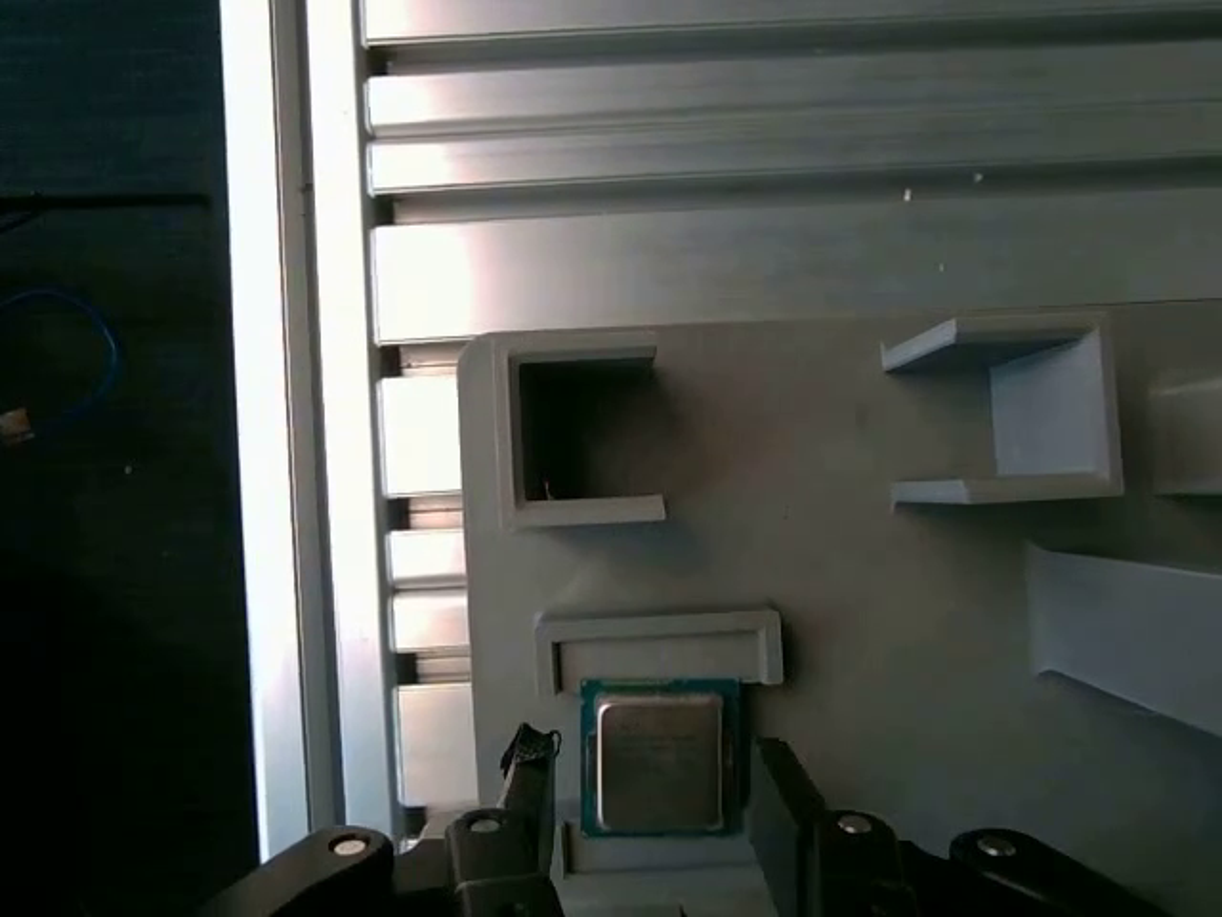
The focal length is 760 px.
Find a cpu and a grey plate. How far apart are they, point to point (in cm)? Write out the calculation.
Cpu: at (659, 759), depth ≈ 17.4 cm
Grey plate: at (860, 633), depth ≈ 19.0 cm
Difference across the image ≈ 5.8 cm
Depth difference = 19.0 - 17.4 = 1.6 cm
Total distance = √(difference across the image² + depth difference²) = √(5.8² + 1.6²) = 6.0 cm
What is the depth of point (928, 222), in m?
0.20
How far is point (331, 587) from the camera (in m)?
0.20
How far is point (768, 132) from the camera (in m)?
0.20
